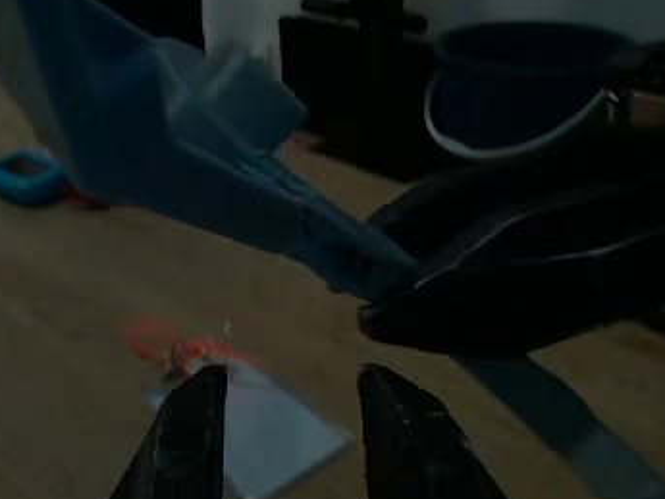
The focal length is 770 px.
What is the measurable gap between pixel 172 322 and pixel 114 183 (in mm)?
324

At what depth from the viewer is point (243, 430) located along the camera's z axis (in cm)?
34.7

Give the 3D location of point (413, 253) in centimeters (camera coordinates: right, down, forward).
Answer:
(1.4, 0.1, 14.2)

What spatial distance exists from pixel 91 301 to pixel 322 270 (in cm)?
33.9

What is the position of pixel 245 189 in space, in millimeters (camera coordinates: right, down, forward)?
(-13, -9, 114)

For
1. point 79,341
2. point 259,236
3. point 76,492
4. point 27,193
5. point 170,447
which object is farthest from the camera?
point 27,193

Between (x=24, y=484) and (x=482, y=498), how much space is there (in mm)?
292

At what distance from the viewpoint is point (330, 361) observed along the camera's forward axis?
388 mm

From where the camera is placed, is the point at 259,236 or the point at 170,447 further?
the point at 259,236

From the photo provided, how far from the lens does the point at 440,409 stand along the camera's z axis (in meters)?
0.094

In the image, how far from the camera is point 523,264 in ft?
0.426

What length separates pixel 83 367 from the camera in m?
0.385

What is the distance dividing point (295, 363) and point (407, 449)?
30.3cm

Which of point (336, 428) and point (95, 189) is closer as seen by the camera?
point (95, 189)

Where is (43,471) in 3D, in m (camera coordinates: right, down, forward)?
(-0.128, 0.098, 0.325)

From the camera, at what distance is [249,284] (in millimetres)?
447

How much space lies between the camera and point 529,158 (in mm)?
152

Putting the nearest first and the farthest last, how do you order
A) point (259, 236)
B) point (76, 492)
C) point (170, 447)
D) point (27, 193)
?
1. point (170, 447)
2. point (259, 236)
3. point (76, 492)
4. point (27, 193)

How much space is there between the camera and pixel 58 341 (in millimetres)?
403

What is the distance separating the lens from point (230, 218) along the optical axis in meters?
0.115

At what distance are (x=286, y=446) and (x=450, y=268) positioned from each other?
0.754 feet

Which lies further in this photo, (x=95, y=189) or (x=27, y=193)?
(x=27, y=193)

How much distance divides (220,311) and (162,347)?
0.043 metres
